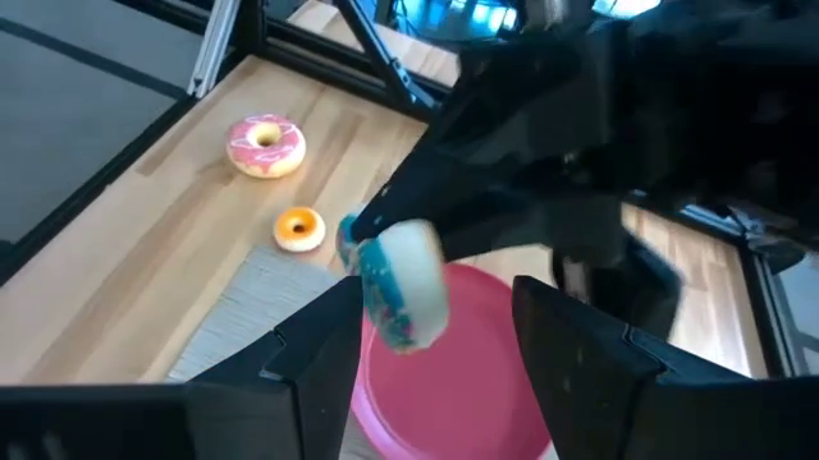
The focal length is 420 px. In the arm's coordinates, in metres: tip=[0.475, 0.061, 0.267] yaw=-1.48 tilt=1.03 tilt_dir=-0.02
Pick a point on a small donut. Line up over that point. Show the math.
Small donut: at (398, 291)
Where the gripper would land: (447, 300)
Offset right in the image ≈ -0.014 m
Offset up in the image ≈ -0.002 m
Image right, in the arm's axes = (cos(yaw), sin(yaw)) = (cos(-1.48), sin(-1.48)) = (0.091, -0.996)
Image up, in the arm's axes = (-sin(yaw), cos(yaw)) = (0.996, 0.091)
Move = offset right × image right + offset up × image up = -0.014 × (0.091, -0.996) + (-0.002) × (0.996, 0.091) = (-0.003, 0.014) m
New position = tip + move = (0.475, 0.061) + (-0.003, 0.014) = (0.472, 0.075) m
Distance to move = √((-0.003)² + 0.014²) = 0.014 m
Lined up already (within 0.02 m)? 0.014 < 0.02, so yes
